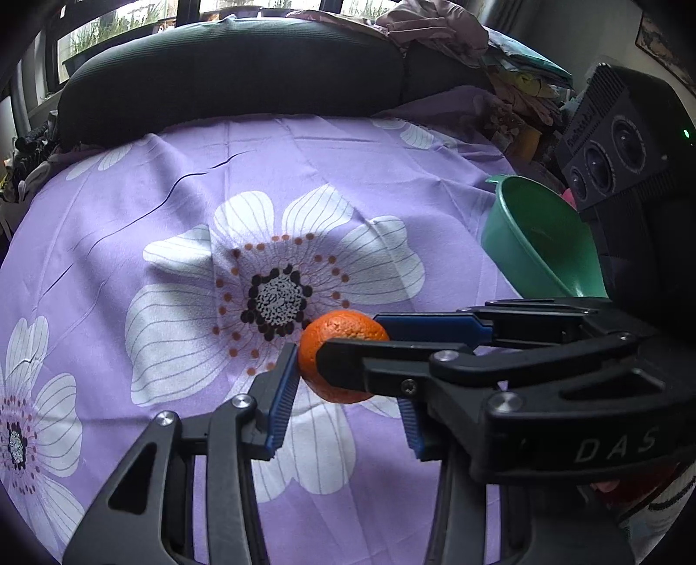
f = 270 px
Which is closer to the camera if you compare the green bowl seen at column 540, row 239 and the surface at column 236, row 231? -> surface at column 236, row 231
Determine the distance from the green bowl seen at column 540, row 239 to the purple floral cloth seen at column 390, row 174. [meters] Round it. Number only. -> 0.23
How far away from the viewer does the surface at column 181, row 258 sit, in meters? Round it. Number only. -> 0.16
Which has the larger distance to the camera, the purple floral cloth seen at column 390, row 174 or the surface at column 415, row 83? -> surface at column 415, row 83
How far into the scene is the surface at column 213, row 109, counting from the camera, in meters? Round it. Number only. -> 0.35
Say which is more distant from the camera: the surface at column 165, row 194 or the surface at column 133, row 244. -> surface at column 165, row 194
